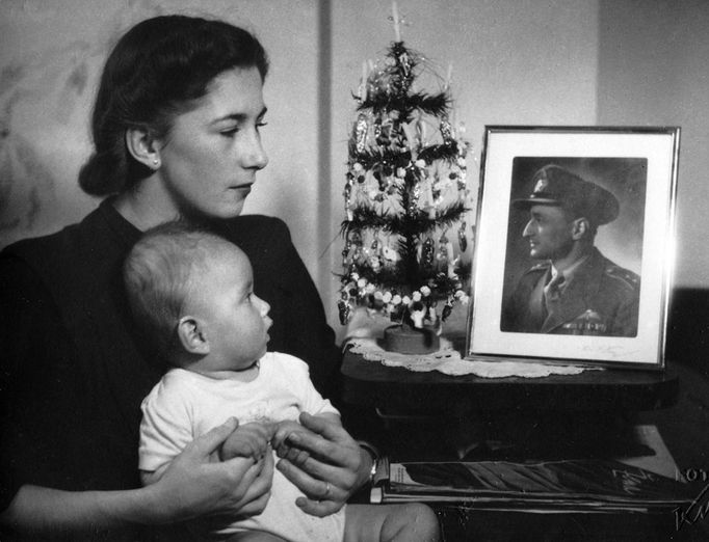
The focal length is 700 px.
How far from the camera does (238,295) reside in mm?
919

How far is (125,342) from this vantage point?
3.14ft

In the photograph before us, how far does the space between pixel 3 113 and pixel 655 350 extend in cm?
106

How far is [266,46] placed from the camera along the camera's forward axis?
107 cm

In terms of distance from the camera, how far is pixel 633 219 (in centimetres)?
110

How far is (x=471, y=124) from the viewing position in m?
1.19

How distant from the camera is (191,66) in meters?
0.98

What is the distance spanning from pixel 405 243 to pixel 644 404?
1.46ft

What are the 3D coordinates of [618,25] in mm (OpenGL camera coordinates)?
(427, 399, -1131)

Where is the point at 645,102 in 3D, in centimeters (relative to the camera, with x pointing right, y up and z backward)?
(48, 28, -114)

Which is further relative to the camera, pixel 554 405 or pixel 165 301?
pixel 554 405

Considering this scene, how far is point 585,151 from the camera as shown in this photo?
1.12 meters

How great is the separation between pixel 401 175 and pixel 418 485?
48 centimetres

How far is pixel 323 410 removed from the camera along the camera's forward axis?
102cm

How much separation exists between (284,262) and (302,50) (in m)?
0.34

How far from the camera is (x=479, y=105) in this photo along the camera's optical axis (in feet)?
3.85

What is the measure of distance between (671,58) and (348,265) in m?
0.62

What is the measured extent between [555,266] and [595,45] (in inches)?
14.5

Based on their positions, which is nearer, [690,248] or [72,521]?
[72,521]

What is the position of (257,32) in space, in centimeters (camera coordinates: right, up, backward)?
(-15, 36, -106)

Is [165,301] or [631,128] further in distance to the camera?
[631,128]
